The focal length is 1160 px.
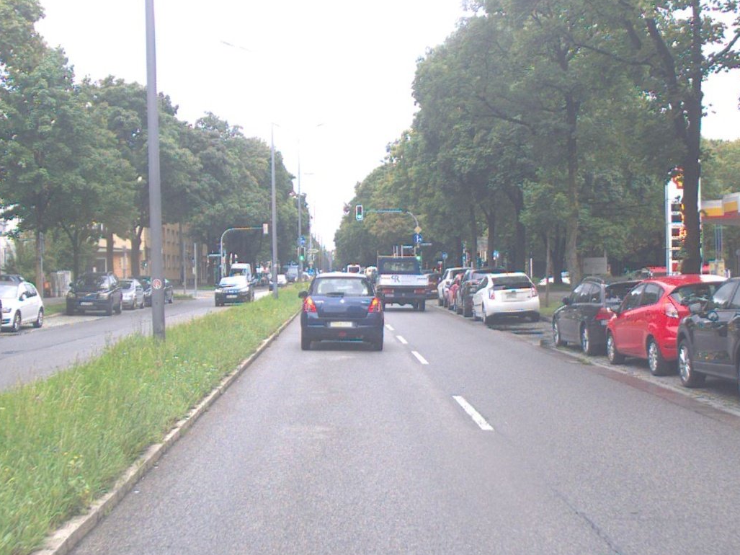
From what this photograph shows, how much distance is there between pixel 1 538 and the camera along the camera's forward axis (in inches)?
215

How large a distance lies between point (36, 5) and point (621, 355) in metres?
16.4

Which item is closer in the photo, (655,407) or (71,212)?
(655,407)

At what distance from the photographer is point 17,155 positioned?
4750 centimetres

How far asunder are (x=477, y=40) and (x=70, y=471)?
30031 mm

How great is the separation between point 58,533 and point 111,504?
0.94 meters

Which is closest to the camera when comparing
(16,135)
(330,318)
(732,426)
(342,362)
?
(732,426)

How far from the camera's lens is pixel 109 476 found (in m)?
7.60

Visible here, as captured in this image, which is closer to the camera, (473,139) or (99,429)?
(99,429)

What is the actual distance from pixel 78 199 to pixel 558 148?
2170 cm

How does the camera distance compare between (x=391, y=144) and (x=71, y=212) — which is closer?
(x=71, y=212)

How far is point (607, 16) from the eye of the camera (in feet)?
89.0

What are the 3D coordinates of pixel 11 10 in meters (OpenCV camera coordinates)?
(-8.34, -5.91, 26.99)

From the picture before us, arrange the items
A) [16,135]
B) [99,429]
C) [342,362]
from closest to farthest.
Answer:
[99,429]
[342,362]
[16,135]

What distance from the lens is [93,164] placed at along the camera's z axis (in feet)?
161

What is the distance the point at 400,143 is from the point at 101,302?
26995 mm

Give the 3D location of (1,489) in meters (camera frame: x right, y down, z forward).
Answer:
(-1.81, 0.99, 5.72)

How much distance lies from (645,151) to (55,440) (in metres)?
20.6

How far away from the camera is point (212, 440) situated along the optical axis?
1065 centimetres

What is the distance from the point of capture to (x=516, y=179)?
43.9m

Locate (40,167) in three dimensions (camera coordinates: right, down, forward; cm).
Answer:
(-1515, -482, 5337)

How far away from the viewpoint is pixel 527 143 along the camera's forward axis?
144 feet

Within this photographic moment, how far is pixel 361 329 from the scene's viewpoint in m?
22.4
